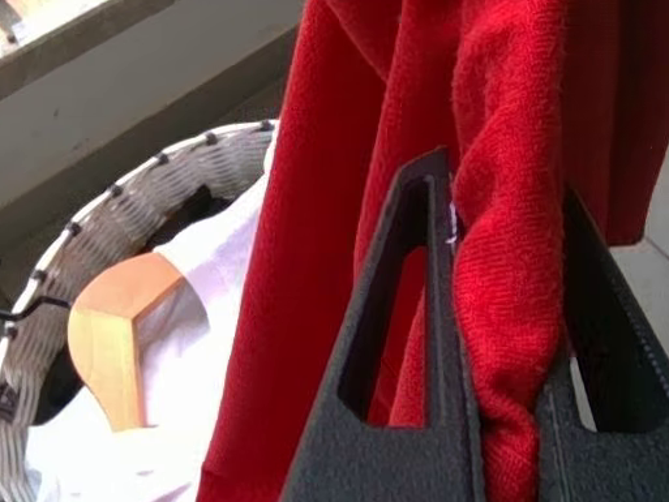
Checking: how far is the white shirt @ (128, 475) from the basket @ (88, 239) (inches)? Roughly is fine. 7 in
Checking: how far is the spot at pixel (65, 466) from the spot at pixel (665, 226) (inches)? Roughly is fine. 29 in
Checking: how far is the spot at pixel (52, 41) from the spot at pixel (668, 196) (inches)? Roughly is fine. 28 in
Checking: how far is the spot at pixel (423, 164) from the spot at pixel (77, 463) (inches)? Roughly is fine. 19 in
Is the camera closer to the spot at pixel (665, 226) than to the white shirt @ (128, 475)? no
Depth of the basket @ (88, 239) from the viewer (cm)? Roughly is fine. 62 cm
